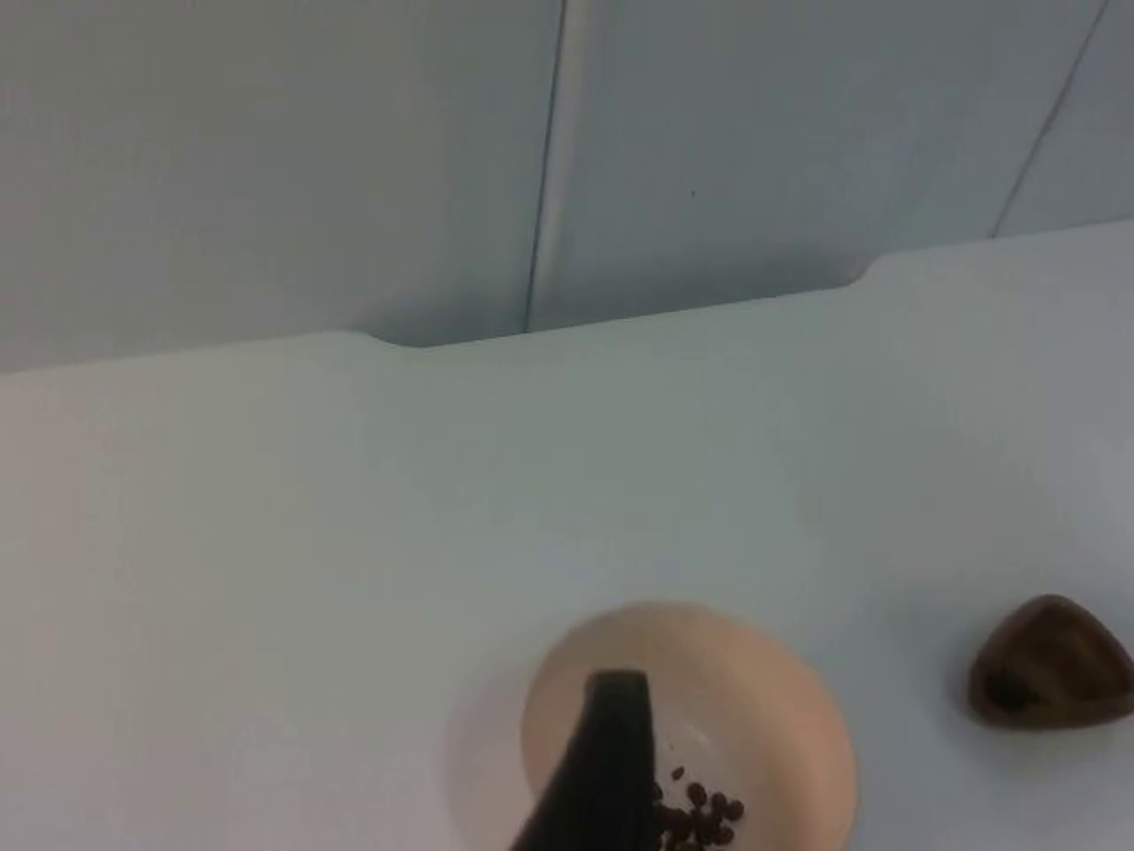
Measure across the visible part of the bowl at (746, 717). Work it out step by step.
True span ≈ 9.1 cm
Edge pixels: (676, 805), (729, 619)
Span in the image = √((729 − 676)² + (805 − 619)²) = 193 px
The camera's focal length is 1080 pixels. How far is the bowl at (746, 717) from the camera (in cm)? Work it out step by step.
Distance from the camera = focal length × true span ÷ span in the image = 1080 × 9.1 ÷ 193 = 50.9 cm
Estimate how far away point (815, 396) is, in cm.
73.2
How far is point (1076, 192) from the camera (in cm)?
88.8
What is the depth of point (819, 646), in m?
0.590
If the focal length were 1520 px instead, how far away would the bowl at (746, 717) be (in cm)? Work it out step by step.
Distance from the camera = focal length × true span ÷ span in the image = 1520 × 9.1 ÷ 193 = 71.7 cm
